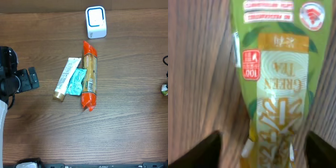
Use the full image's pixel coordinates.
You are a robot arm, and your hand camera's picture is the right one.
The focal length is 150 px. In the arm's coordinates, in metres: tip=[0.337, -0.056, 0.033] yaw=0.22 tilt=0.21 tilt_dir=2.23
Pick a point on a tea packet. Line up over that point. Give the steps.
Tea packet: pixel (275, 93)
Spot straight below the gripper: (262, 138)
Offset right in the image ≈ 0.008 m
Offset up in the image ≈ 0.034 m
Image right, in the arm's axes = (cos(yaw), sin(yaw)) = (cos(0.22), sin(0.22)) = (0.976, 0.218)
Image up, in the arm's axes = (-sin(yaw), cos(yaw)) = (-0.218, 0.976)
Move = offset right × image right + offset up × image up = 0.008 × (0.976, 0.218) + 0.034 × (-0.218, 0.976) = (0.000, 0.035) m
Target = tip + move = (0.337, -0.056) + (0.000, 0.035) = (0.337, -0.021) m
Distance to move = √(0.000² + 0.035²) = 0.035 m
Lined up to begin with (within 0.02 m)? 0.035 ≥ 0.02, so no
